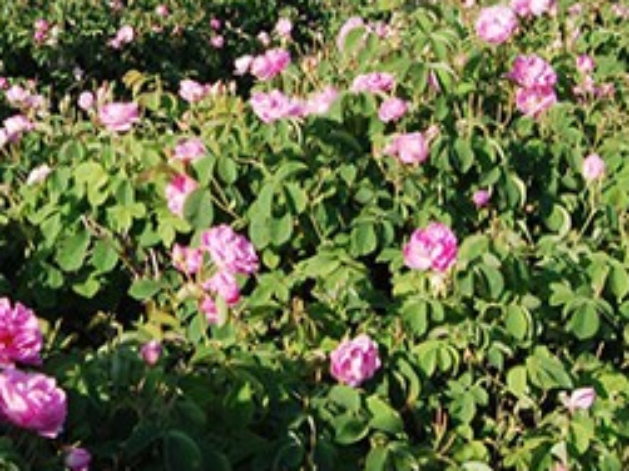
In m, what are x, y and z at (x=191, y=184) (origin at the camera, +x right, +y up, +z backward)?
(-0.21, 0.09, -2.44)

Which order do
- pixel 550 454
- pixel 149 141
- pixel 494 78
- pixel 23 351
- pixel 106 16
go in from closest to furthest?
pixel 23 351
pixel 550 454
pixel 149 141
pixel 494 78
pixel 106 16

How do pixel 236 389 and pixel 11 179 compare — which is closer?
pixel 236 389

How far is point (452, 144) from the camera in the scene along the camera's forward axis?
2581 millimetres

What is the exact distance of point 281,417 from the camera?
1993 mm

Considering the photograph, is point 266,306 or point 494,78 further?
point 494,78

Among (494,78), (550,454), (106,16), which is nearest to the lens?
(550,454)

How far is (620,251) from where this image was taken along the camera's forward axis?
2.56 meters

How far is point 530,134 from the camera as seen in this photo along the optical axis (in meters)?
2.98

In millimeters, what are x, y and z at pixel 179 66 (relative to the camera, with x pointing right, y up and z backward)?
(-684, 854, -7097)

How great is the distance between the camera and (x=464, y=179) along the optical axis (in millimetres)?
2720

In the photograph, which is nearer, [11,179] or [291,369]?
[291,369]

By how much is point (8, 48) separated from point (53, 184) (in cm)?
361

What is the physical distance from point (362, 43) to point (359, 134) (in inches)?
21.8

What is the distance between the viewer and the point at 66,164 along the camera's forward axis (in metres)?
2.76

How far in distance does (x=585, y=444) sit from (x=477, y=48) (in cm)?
120

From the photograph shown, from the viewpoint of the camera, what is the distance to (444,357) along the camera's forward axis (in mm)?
2169

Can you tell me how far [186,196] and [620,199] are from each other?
2.85 ft

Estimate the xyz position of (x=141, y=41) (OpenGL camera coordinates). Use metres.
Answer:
(-0.83, 0.93, -6.69)

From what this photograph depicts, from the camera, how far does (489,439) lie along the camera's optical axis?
219 centimetres

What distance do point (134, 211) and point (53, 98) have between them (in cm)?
383

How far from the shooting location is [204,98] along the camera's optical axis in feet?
9.39

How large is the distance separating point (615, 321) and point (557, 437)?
26cm
